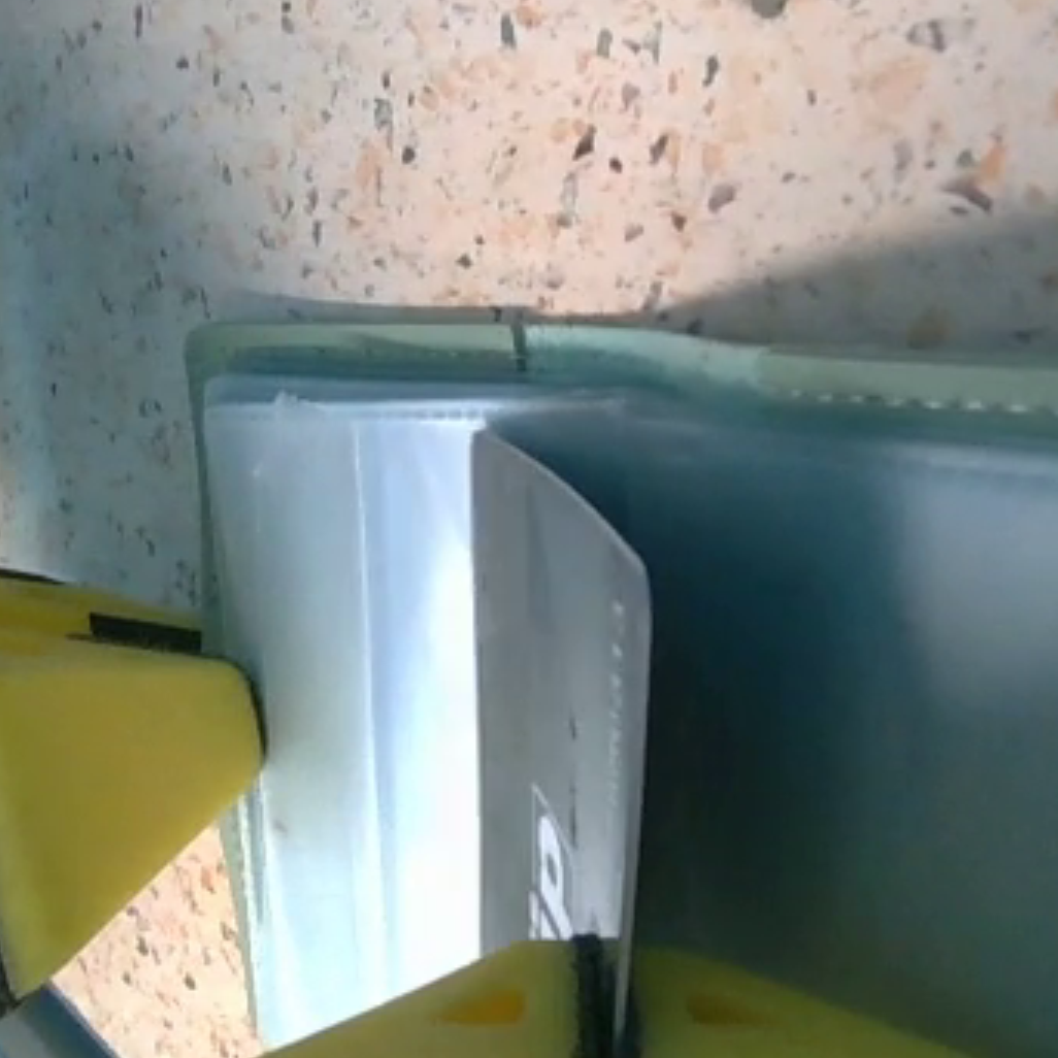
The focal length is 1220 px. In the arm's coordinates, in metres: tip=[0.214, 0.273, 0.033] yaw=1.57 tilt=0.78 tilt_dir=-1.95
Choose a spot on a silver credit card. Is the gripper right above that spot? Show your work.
Silver credit card: pixel (561, 669)
Where the gripper would land: (774, 903)
Error right in the image ~ -0.020 m
Error up in the image ~ 0.020 m
Image right, in the arm's axes = (cos(yaw), sin(yaw)) = (cos(1.57), sin(1.57)) = (0.001, 1.000)
Image up, in the arm's axes = (-sin(yaw), cos(yaw)) = (-1.000, 0.001)
Move = error right * image right + error up * image up = -0.020 * (0.001, 1.000) + 0.020 * (-1.000, 0.001) = (-0.020, -0.020) m
Target = tip + move = (0.214, 0.273) + (-0.020, -0.020) = (0.194, 0.253) m
Length of the move = sqrt((-0.020)**2 + (-0.020)**2) = 0.028 m
Lined up (within 0.02 m)? 0.028 >= 0.02, so no
